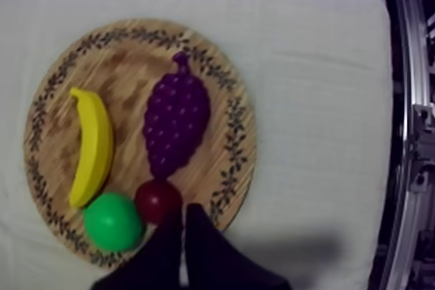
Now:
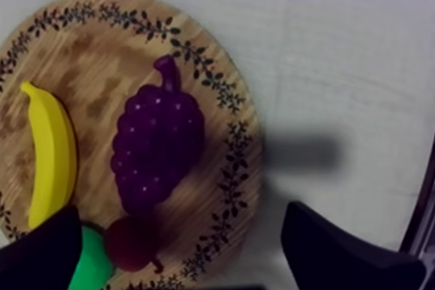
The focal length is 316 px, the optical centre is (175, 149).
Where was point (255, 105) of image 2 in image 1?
[245, 84]
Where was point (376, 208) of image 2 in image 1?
[356, 156]
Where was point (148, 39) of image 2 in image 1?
[167, 49]
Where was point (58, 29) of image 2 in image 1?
[100, 48]
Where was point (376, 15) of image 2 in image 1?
[327, 13]
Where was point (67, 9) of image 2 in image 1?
[108, 33]
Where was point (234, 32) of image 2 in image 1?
[227, 39]
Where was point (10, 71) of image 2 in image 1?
[61, 82]
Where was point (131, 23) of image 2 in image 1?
[154, 39]
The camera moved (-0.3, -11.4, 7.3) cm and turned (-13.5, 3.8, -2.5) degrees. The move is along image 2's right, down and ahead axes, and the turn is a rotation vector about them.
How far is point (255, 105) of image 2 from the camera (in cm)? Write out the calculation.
Match in image 1: (245, 84)
Lens distortion: small
Without the rotation = (245, 84) rotated by (13.5, -3.8, 2.5) degrees = (233, 5)
Disparity in y = 5 - 105 = -100 px
Pixels from centre = 5 - 149 = -144 px
Depth = (focal length * move down - pixels from centre * move ahead) / disparity = (316 * (-11.4) - (-144) * 7.3) / (-100) = (-3602.4 - (-1051.2)) / (-100) = -2551.2 / (-100) = 25.5 cm
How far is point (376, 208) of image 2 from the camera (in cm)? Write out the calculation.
Match in image 1: (356, 156)
Lens distortion: too large to triangulate
Depth ≈ 24.6 cm
